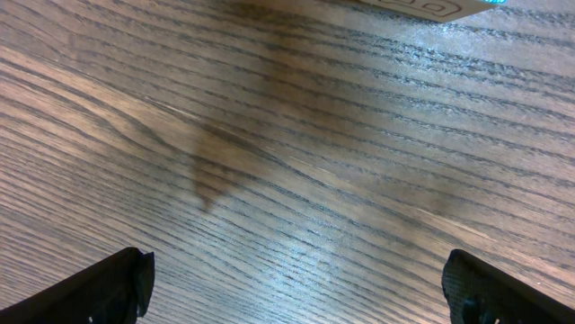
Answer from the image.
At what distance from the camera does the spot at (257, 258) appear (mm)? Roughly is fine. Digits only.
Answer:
126
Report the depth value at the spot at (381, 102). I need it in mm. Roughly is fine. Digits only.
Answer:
101
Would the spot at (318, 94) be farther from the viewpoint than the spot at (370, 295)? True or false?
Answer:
False.
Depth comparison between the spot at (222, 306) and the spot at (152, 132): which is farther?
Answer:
spot at (222, 306)
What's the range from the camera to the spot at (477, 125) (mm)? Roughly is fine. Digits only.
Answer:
100
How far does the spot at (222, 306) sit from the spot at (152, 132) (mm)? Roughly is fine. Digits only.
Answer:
86
